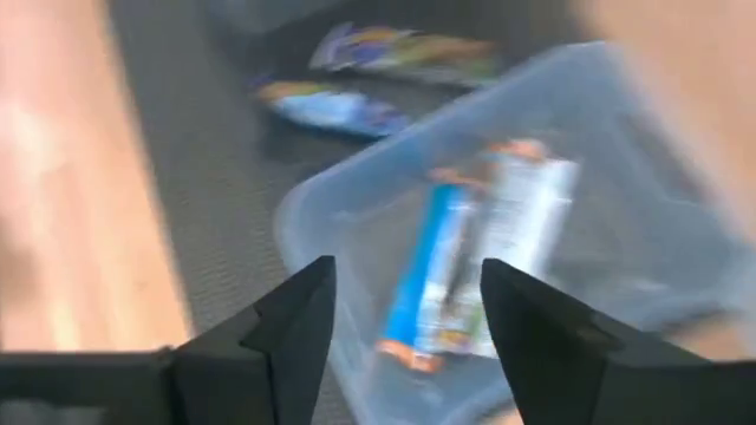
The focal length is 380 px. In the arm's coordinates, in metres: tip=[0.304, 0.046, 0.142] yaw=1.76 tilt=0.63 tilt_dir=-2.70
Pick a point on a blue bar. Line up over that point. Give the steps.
Blue bar: at (428, 266)
Spot straight below the gripper: (433, 294)
Gap right in the picture ≈ -0.003 m
Gap up in the picture ≈ 0.017 m
Picture right, in the arm's axes = (cos(yaw), sin(yaw)) = (cos(1.76), sin(1.76)) = (-0.188, 0.982)
Picture up, in the arm's axes = (-sin(yaw), cos(yaw)) = (-0.982, -0.188)
Move = gap right × picture right + gap up × picture up = -0.003 × (-0.188, 0.982) + 0.017 × (-0.982, -0.188) = (-0.016, -0.006) m
Target = tip + move = (0.304, 0.046) + (-0.016, -0.006) = (0.288, 0.040) m
Length of the move = √((-0.016)² + (-0.006)²) = 0.017 m
Lined up before the move (within 0.02 m)? 0.017 < 0.02, so yes
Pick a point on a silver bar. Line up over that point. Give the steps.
Silver bar: at (514, 236)
Spot straight below the gripper: (433, 294)
Gap right in the picture ≈ 0.050 m
Gap up in the picture ≈ 0.034 m
Picture right, in the arm's axes = (cos(yaw), sin(yaw)) = (cos(1.76), sin(1.76)) = (-0.188, 0.982)
Picture up, in the arm's axes = (-sin(yaw), cos(yaw)) = (-0.982, -0.188)
Move = gap right × picture right + gap up × picture up = 0.050 × (-0.188, 0.982) + 0.034 × (-0.982, -0.188) = (-0.043, 0.043) m
Target = tip + move = (0.304, 0.046) + (-0.043, 0.043) = (0.261, 0.089) m
Length of the move = √((-0.043)² + 0.043²) = 0.061 m
Lined up before the move (within 0.02 m)? 0.061 ≥ 0.02, so no
